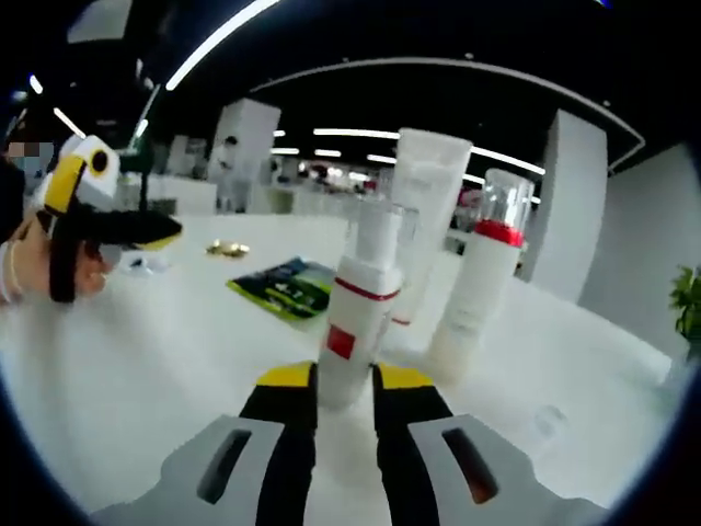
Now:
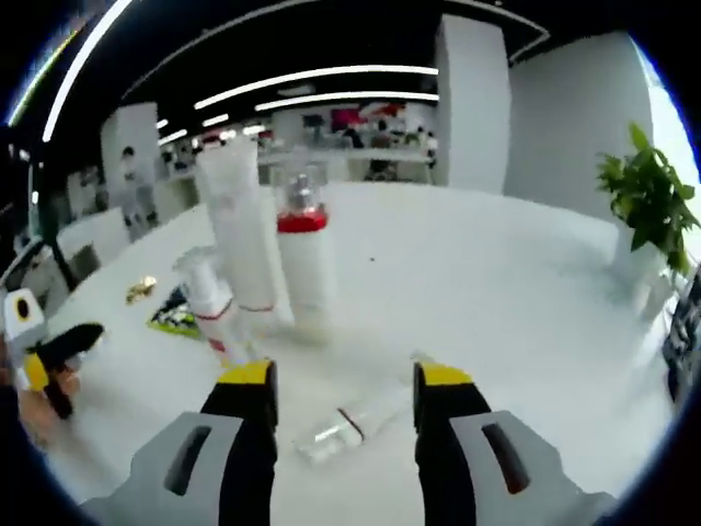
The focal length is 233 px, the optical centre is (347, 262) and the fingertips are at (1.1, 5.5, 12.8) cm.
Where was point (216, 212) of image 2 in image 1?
[404, 188]
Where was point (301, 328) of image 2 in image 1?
[437, 355]
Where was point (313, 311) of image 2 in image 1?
[468, 336]
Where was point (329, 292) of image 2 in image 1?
[491, 319]
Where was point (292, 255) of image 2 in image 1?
[479, 263]
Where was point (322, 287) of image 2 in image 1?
[491, 310]
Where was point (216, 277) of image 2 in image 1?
[396, 245]
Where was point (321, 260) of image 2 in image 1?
[504, 278]
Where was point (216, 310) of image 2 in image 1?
[386, 285]
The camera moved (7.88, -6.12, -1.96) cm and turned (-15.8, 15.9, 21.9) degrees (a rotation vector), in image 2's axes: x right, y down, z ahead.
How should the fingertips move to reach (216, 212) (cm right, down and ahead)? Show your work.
Match in image 1: (404, 188)
Lens distortion: significant, but it mostly cancels in the depth
With the camera's turn undone = (404, 188) rotated by (15.8, -15.9, -21.9) degrees = (294, 105)
Parallax in y = 105 - 212 = -107 px
Pixels from centre = 105 - 262 = -157 px
Depth = (focal length * move down - pixels from centre * move ahead) / parallax = (233 * (-6.12) - (-157) * (-1.96)) / (-107) = (-1425.96 - 307.72) / (-107) = -1733.68 / (-107) = 16.2 cm
Right of the camera ≈ -10.4 cm
Down from the camera ≈ -4.0 cm
Offset = (right, down, depth) - fingertips = (-10.4, -4.0, 16.2) - (1.1, 5.5, 12.8) = (-11.5, -9.5, 3.4) cm
Would the fingertips close on that exact spot? no
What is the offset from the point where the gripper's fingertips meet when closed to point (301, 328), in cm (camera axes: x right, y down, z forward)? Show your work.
Match in image 1: (437, 355)
Lens distortion: too large to triangulate
Depth by eye ≈ 21.1 cm
Right of the camera ≈ -4.3 cm
Down from the camera ≈ 6.2 cm
Offset = (right, down, depth) - fingertips = (-4.3, 6.2, 21.1) - (1.1, 5.5, 12.8) = (-5.4, 0.7, 8.3) cm
Would the fingertips close on that exact spot? no
